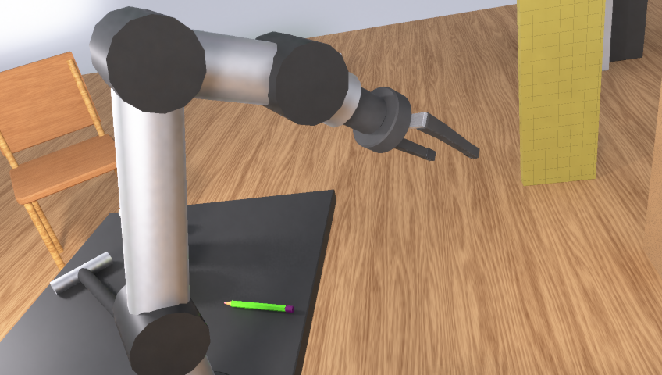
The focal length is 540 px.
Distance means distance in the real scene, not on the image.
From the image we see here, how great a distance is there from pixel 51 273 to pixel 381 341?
1586 millimetres

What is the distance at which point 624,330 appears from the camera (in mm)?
1558

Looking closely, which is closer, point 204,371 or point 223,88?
point 223,88

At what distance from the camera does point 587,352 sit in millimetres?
1517

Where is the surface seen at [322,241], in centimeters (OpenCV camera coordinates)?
(-1.5, 9.7, 98.4)

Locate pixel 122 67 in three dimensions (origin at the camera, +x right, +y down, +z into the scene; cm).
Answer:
(-17.2, -9.9, 44.8)

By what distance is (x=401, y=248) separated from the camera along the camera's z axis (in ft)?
6.88

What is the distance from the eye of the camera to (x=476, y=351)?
5.226 ft

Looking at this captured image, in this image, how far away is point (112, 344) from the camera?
84.6 centimetres

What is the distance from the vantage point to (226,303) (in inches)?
34.26

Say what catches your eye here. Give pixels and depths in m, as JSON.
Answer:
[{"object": "pencil", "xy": [261, 306], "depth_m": 0.844}]

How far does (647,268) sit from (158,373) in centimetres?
169.5

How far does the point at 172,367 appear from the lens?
0.57 m

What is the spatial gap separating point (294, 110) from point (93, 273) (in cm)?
67.5

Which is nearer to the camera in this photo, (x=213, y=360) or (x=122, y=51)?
(x=122, y=51)

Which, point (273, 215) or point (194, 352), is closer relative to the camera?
point (194, 352)

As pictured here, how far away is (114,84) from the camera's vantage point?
1.474ft

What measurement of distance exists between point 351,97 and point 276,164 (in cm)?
239.3
